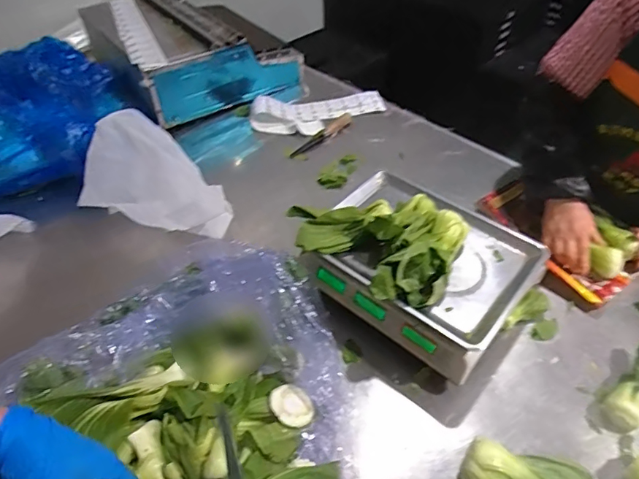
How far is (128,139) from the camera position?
94.6 cm

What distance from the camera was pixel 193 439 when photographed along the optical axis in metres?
0.617

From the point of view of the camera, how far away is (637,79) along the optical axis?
78.6 centimetres

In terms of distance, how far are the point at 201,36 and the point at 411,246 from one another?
2.816 feet

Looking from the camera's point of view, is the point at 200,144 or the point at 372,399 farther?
the point at 200,144

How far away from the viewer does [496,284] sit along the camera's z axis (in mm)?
731

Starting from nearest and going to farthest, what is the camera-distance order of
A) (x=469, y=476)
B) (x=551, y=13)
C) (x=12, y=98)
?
(x=469, y=476) → (x=12, y=98) → (x=551, y=13)

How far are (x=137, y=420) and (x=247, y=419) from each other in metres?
0.145

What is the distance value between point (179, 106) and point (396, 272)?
0.781 meters

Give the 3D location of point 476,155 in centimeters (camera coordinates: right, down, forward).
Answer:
(35.9, -19.1, 106.4)

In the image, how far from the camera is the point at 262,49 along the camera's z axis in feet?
4.173

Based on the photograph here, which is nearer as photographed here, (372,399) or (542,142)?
(372,399)

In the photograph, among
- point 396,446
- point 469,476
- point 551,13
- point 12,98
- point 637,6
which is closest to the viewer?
point 469,476

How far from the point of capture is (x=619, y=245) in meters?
0.837

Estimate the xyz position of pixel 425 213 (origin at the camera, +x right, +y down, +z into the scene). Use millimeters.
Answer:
(170, -41, 748)

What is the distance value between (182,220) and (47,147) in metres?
0.344

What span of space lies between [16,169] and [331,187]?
2.219 ft

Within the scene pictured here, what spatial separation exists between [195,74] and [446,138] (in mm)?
628

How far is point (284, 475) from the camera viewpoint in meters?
0.597

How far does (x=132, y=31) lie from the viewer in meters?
1.143

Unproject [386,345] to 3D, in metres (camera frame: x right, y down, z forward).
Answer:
(0.104, 0.162, 0.720)

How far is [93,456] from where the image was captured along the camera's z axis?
1.406 feet

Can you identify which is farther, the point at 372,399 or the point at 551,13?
the point at 551,13
